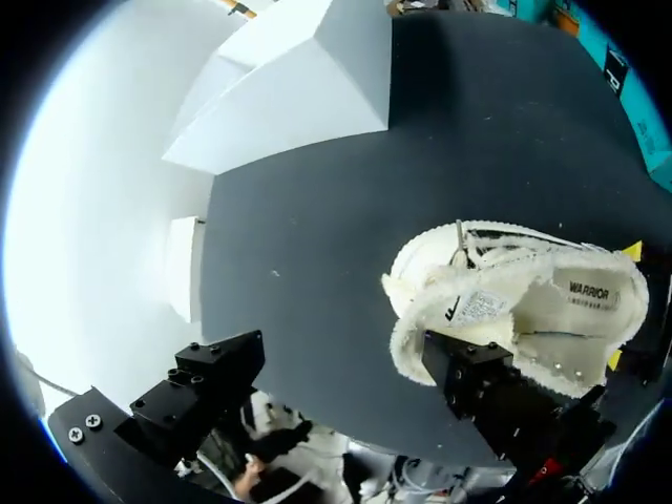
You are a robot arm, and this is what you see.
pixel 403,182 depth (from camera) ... 8.2 inches.
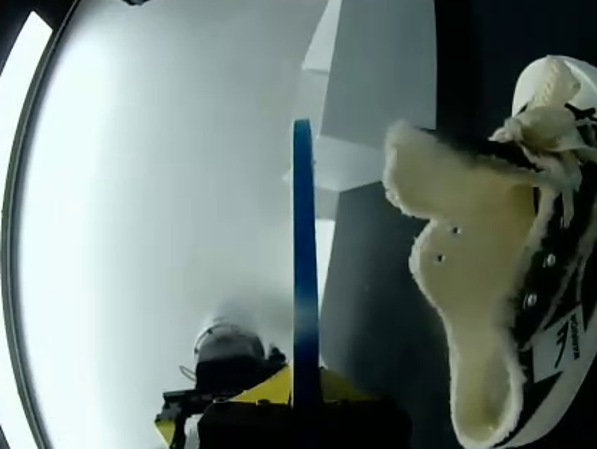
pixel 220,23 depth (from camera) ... 55.9 inches.
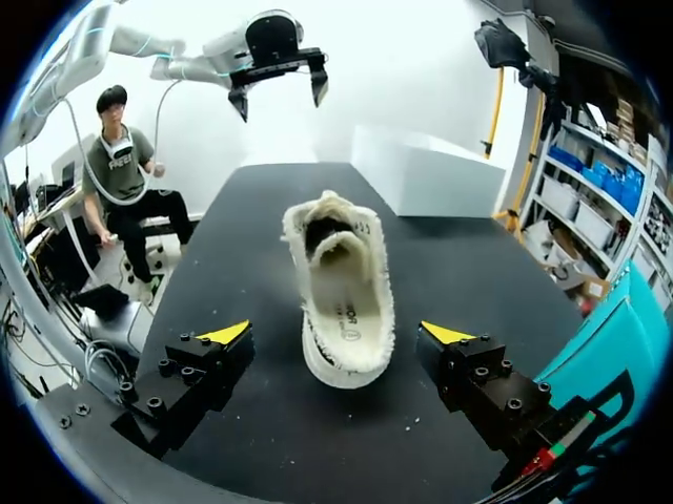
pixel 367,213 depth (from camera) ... 8.1 inches.
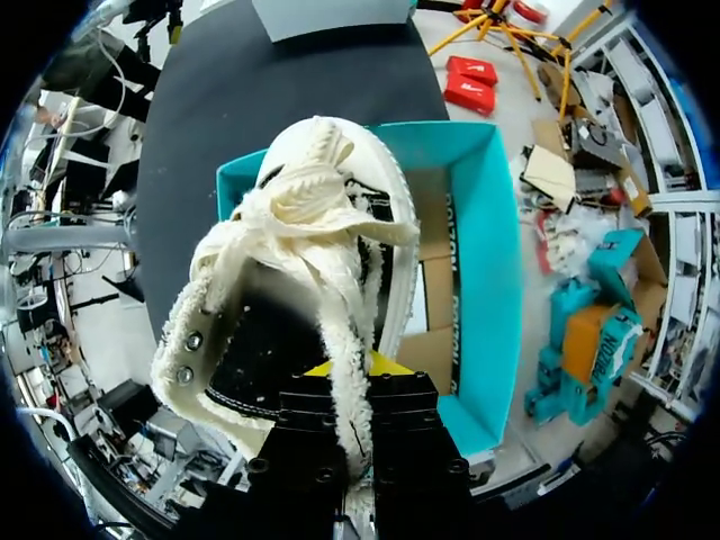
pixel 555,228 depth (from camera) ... 37.1 inches.
